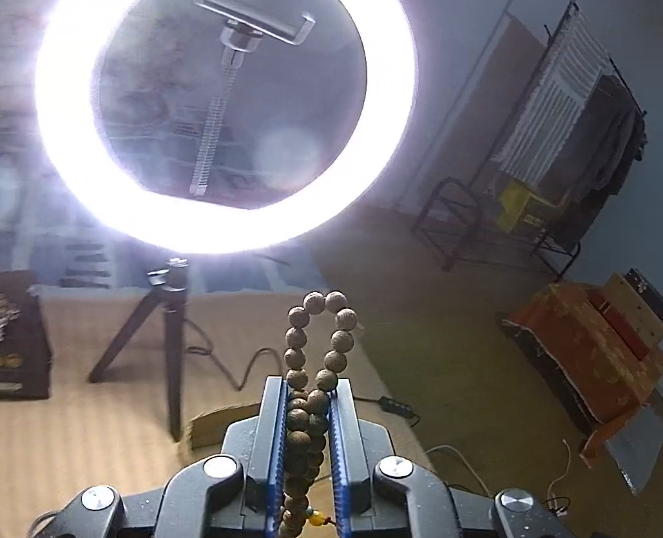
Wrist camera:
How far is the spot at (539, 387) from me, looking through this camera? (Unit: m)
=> Seen from the camera, the spot at (539, 387) lies at a depth of 1.42 m.
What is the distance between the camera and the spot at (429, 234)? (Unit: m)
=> The camera sees the spot at (429, 234) at a depth of 2.11 m.
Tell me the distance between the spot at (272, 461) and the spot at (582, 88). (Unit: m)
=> The distance of the spot at (272, 461) from the spot at (582, 88) is about 2.31 m.
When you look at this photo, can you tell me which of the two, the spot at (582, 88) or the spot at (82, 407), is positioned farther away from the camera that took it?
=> From the camera's viewpoint, the farther of the spot at (582, 88) and the spot at (82, 407) is the spot at (582, 88).
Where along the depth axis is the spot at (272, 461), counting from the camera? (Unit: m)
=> The spot at (272, 461) has a depth from the camera of 0.08 m.
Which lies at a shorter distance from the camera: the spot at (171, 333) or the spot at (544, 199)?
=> Between the spot at (171, 333) and the spot at (544, 199), the one closer to the camera is the spot at (171, 333).
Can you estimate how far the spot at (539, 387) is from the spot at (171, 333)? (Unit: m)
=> From the spot at (171, 333) to the spot at (539, 387) it is 1.53 m.
